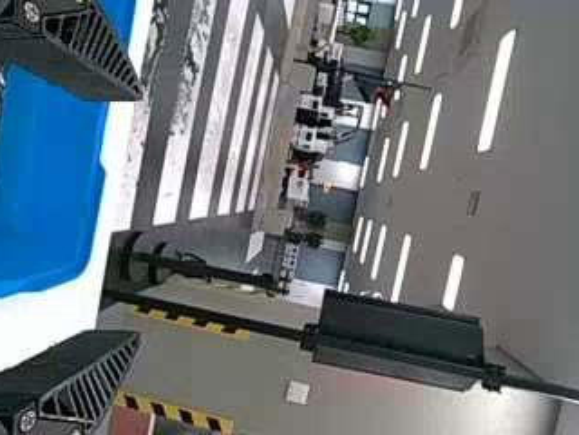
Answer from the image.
how far away is pixel x=132, y=138 from the camera in this shot 2.13m
How far from the camera would you say pixel x=304, y=189 is? 9.80m
Which is the more faraway one, pixel x=362, y=332 or pixel x=511, y=127? pixel x=511, y=127
Is it more than 1.6m from the camera to pixel x=500, y=183? (yes/no) yes
How far into the scene is pixel x=26, y=209, counting from the camera? 0.40m
